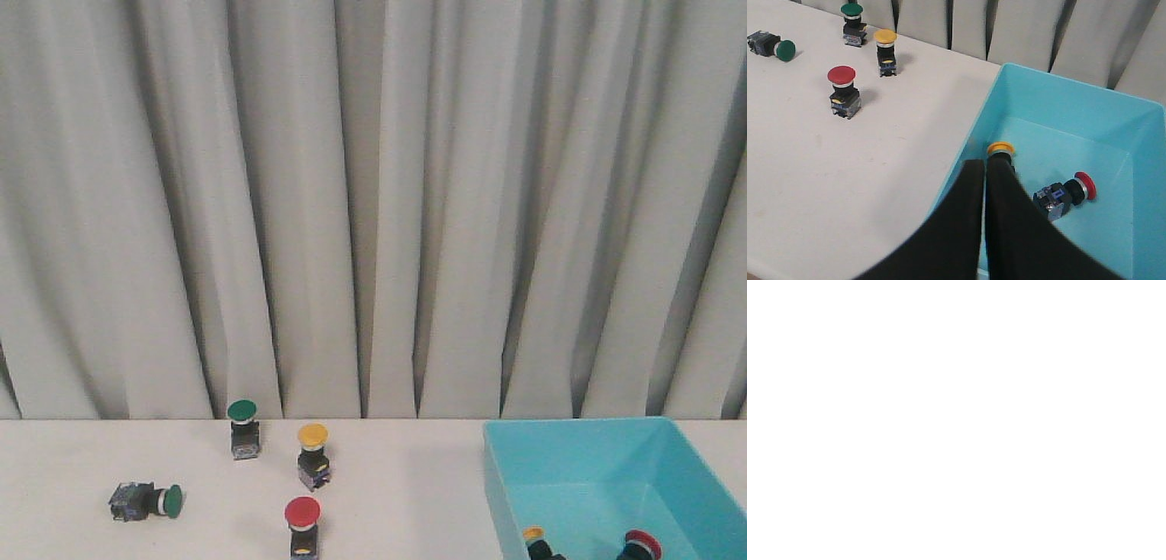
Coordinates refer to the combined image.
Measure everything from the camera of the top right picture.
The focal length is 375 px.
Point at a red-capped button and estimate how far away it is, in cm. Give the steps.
Location: (1069, 192)
Edges: (1058, 182), (1071, 208)
Span in pixels = √((1071 − 1058)² + (208 − 182)²) = 29 px
Physical span ≈ 3.6 cm
Distance from the camera = focal length × physical span ÷ span in pixels = 375 × 3.6 ÷ 29 = 46.6 cm
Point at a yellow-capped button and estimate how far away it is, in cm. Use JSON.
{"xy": [1000, 151], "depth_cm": 52.0}
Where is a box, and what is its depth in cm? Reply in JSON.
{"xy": [1139, 131], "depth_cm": 57.4}
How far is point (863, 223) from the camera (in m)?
0.463
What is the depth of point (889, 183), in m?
0.510
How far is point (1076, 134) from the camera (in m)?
0.616
